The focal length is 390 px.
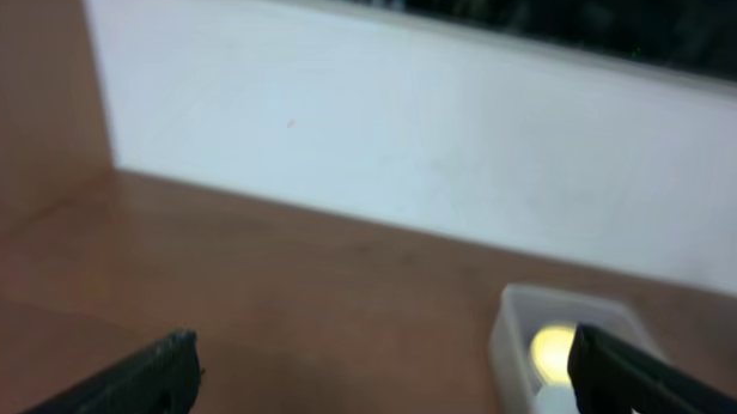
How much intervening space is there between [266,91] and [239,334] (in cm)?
40.2

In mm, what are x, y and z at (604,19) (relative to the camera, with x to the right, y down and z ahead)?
(374, -296, 604)

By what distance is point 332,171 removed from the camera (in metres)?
0.74

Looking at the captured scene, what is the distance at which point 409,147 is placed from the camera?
2.282ft

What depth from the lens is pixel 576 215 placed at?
73.1 centimetres

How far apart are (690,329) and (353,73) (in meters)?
0.76

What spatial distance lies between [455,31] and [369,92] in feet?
0.54

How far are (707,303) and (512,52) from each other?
660mm

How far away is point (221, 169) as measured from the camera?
0.76 meters

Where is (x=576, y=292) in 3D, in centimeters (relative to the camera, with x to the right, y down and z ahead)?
(39.2, 16.2, 72.0)

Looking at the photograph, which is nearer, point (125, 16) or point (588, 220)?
point (125, 16)

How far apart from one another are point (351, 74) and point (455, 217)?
1.084 ft

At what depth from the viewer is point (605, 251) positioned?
762 mm

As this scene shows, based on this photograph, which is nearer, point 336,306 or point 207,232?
point 336,306

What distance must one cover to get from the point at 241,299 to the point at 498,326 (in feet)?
1.20

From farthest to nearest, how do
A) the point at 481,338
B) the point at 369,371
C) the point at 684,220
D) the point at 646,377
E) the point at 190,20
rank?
the point at 684,220 > the point at 190,20 > the point at 481,338 > the point at 369,371 > the point at 646,377

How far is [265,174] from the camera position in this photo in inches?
29.78

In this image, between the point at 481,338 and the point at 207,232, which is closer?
the point at 481,338

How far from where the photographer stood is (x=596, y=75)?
1.985ft

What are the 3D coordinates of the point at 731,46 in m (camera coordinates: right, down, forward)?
(0.578, -0.256, 0.604)

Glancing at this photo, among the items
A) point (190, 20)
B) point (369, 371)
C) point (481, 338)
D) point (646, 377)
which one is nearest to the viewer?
point (646, 377)

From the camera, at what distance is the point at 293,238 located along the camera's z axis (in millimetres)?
711

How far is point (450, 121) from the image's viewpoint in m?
0.66
